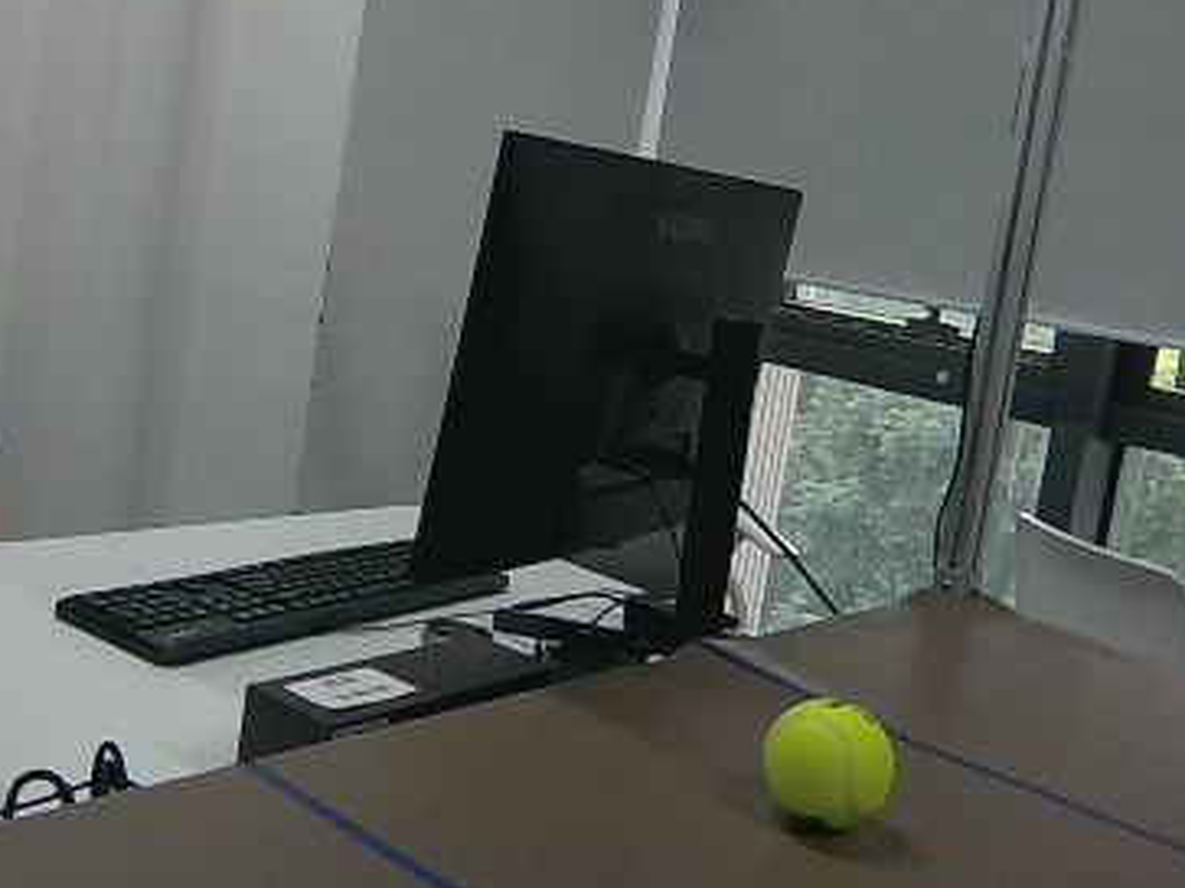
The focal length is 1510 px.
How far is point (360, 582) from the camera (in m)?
1.473
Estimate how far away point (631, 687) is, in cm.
106.6
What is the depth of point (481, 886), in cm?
72.9
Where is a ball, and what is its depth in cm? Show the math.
Pixel: (830, 772)
Edge pixels: (765, 763), (896, 763)
Apparent span = 896 - 765 = 131 px
Actual span ≈ 7.1 cm
Depth = focal length × actual span / apparent span = 1510 × 7.1 / 131 = 81.8 cm
